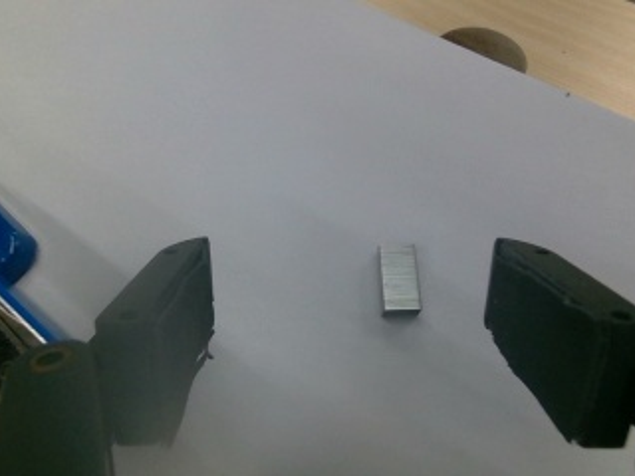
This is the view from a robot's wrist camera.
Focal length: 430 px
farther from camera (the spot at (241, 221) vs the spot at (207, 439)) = The spot at (241, 221)
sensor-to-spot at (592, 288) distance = 0.075 m
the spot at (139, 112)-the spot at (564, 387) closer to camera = The spot at (564, 387)
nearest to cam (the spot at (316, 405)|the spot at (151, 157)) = The spot at (316, 405)
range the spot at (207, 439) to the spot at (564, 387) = 0.106 m
